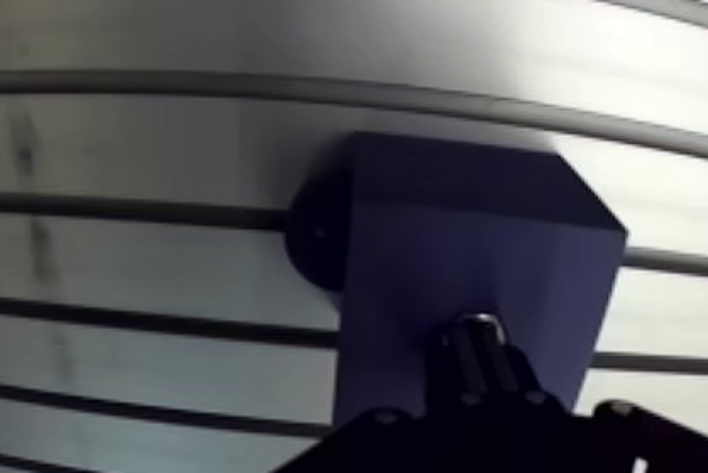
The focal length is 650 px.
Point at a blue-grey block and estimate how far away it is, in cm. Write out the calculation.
Position in the image: (485, 234)
Endpoints: (346, 278), (610, 289)
Apparent size = √((610 - 346)² + (289 - 278)²) = 264 px
Actual size ≈ 7.3 cm
Depth = focal length · actual size / apparent size = 650 · 7.3 / 264 = 18.0 cm
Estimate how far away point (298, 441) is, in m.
0.292
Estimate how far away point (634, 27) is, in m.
0.200
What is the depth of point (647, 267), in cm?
24.8
